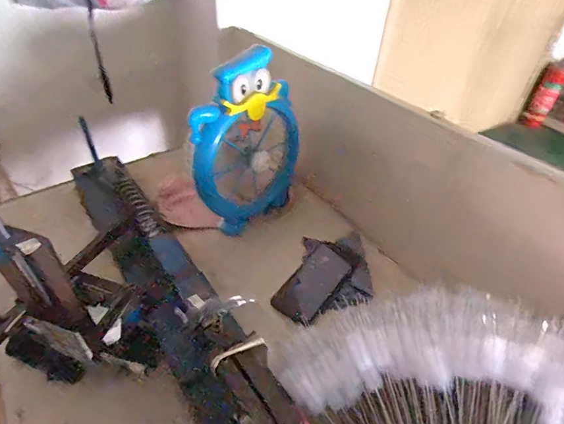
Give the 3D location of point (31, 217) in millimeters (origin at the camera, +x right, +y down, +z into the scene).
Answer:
(-518, 12, 773)

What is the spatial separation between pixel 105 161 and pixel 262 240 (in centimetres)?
39.4

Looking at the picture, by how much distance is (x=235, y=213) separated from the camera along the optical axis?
717 millimetres

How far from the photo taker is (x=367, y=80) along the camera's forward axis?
165.1cm

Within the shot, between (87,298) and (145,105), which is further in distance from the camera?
(145,105)

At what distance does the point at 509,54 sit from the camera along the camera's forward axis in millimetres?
2161

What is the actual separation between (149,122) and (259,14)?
20.56 inches

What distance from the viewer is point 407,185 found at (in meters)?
0.739

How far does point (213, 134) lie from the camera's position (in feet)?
1.966

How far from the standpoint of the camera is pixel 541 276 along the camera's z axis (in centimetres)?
64.5

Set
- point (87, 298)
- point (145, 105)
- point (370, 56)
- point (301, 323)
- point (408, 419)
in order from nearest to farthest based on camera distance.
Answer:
point (408, 419) < point (87, 298) < point (301, 323) < point (145, 105) < point (370, 56)

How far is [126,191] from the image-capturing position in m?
0.841

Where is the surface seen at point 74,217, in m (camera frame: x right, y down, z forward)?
(-0.449, 0.011, 0.806)

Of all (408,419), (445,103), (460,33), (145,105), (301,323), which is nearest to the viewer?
(408,419)

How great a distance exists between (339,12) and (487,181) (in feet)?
2.897

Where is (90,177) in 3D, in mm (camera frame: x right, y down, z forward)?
(-418, -76, 814)

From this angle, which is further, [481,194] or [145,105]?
[145,105]

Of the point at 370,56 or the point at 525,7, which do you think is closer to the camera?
the point at 370,56

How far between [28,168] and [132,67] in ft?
1.367

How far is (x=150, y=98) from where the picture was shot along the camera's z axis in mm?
1209

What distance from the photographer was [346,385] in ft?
1.438

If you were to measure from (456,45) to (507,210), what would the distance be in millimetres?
1651

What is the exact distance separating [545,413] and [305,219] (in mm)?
499
